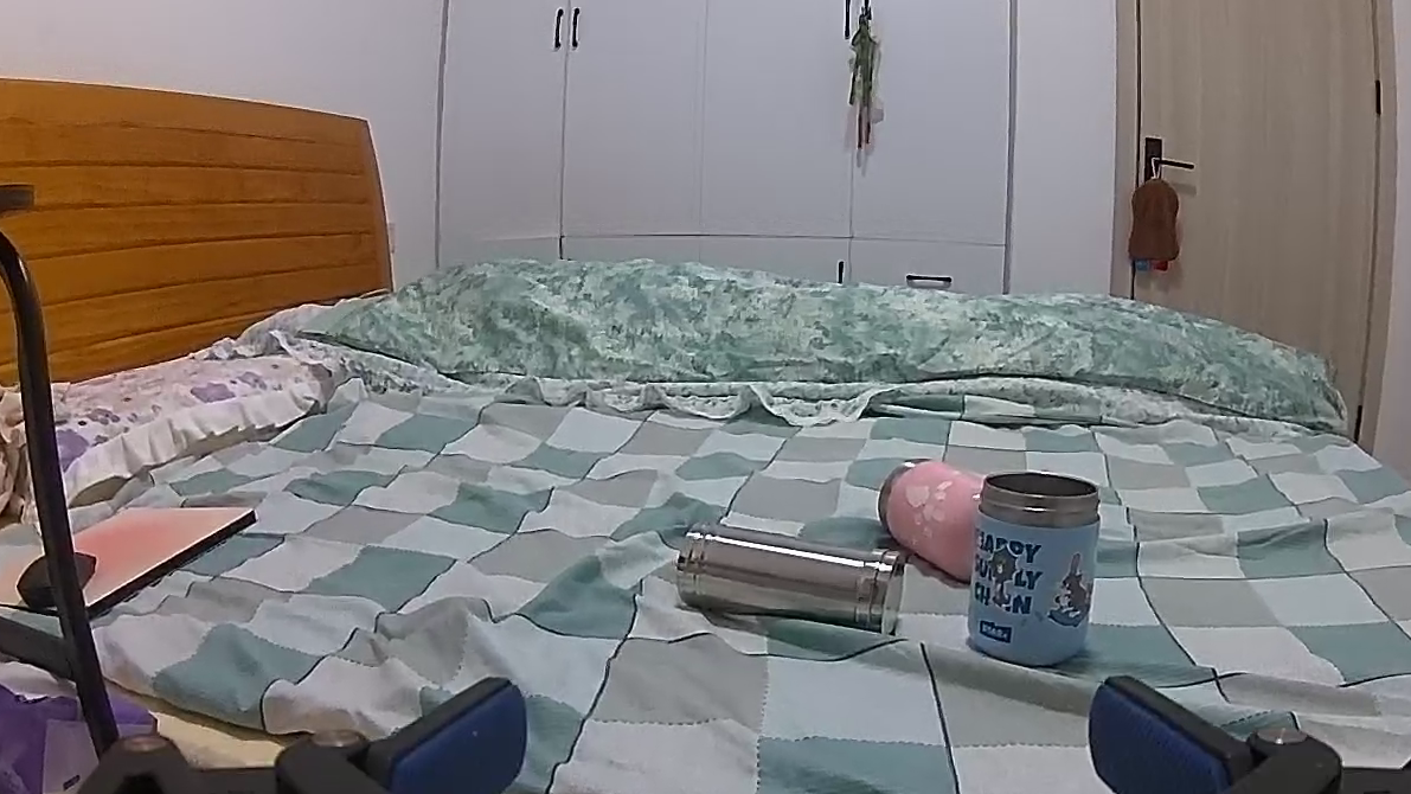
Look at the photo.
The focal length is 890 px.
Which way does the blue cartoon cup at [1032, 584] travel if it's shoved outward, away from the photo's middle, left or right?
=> right
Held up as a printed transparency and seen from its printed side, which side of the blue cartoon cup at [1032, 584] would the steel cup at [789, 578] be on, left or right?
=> left
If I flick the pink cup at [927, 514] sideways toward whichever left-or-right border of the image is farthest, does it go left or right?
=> left
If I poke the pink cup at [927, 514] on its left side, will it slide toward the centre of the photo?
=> no
